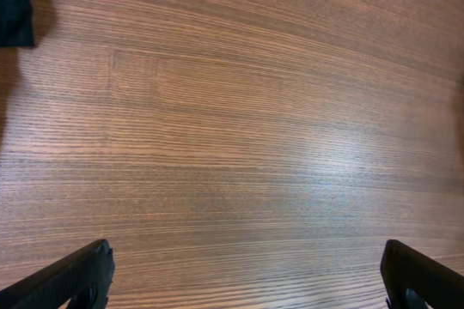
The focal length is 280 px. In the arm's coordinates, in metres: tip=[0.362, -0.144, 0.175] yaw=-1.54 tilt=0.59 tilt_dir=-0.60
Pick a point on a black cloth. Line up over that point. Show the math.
Black cloth: at (3, 28)
Going straight down, the gripper lands at: (176, 191)
Error right in the image: about -0.128 m
Error up in the image: about 0.125 m
Image right, in the arm's axes = (cos(yaw), sin(yaw)) = (cos(-1.54), sin(-1.54)) = (0.031, -1.000)
Image up, in the arm's axes = (-sin(yaw), cos(yaw)) = (1.000, 0.031)
Move = error right * image right + error up * image up = -0.128 * (0.031, -1.000) + 0.125 * (1.000, 0.031) = (0.121, 0.132) m
Target = tip + move = (0.362, -0.144) + (0.121, 0.132) = (0.483, -0.012) m
Distance to move = sqrt(0.121^2 + 0.132^2) = 0.179 m
Lined up to begin with (within 0.02 m)? 0.179 >= 0.02, so no
